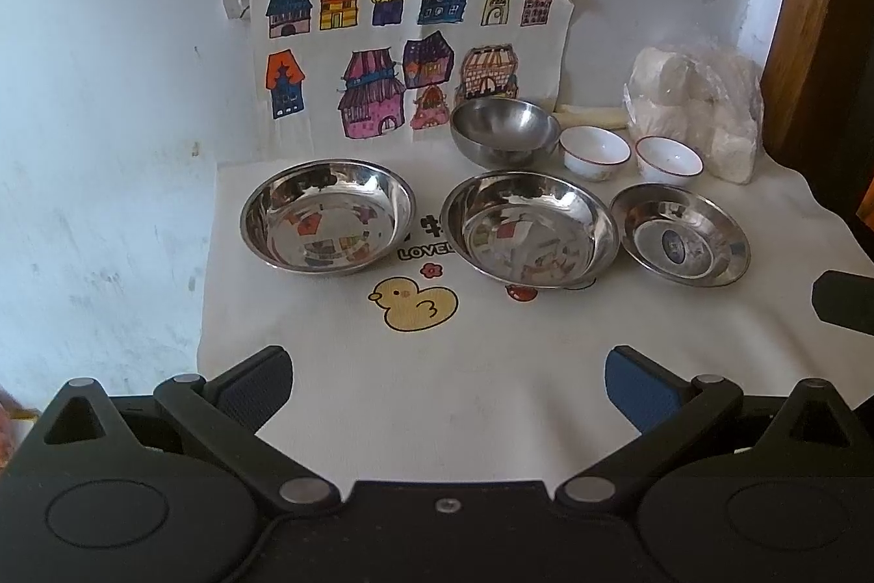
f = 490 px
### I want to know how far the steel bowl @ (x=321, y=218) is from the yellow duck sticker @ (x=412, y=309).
approx. 14.1 centimeters

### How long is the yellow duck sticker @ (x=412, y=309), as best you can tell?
approx. 7.1 centimeters

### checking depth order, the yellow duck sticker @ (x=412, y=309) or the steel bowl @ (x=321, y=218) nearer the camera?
the yellow duck sticker

